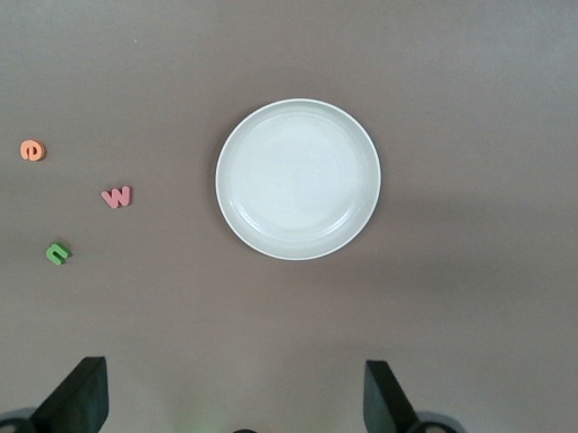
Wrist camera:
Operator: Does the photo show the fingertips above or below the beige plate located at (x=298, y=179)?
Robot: In the photo, the fingertips are below the beige plate located at (x=298, y=179).
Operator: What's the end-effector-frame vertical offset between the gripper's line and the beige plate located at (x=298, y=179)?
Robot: 5.5 cm up in the wrist view.
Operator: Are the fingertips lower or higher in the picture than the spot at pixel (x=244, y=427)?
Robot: In the picture, the fingertips appear higher than the spot at pixel (x=244, y=427).
